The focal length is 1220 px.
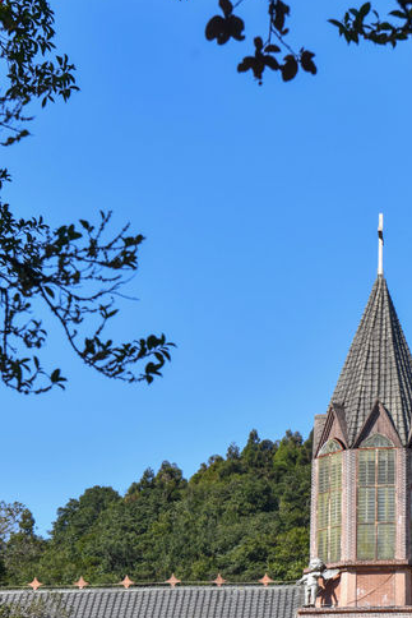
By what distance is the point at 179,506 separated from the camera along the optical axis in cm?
7789

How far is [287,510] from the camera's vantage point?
72.4 m

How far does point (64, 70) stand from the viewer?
10.4 metres

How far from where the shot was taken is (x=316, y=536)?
34.8 meters

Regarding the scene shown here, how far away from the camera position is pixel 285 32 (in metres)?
6.39

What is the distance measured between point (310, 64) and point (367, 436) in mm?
28937

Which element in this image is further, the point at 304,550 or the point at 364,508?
the point at 304,550

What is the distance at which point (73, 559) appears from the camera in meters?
66.6

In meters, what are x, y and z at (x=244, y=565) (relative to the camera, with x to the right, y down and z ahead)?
(1.98, 13.39, 63.36)

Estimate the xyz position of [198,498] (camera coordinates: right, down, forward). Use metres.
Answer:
(-0.52, 12.28, 78.97)

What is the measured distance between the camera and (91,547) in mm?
70623

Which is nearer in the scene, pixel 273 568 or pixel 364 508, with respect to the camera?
pixel 364 508

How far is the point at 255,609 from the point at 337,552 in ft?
9.21

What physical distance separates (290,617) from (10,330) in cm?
2681

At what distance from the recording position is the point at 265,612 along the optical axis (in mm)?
33616

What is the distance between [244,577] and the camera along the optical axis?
6087 cm

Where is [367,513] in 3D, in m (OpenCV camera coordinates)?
(4.54, 5.74, 33.90)

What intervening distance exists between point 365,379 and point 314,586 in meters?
6.34

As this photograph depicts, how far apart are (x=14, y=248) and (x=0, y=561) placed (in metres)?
5.73

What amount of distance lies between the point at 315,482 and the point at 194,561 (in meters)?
33.1

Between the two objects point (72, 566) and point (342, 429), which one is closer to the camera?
point (342, 429)
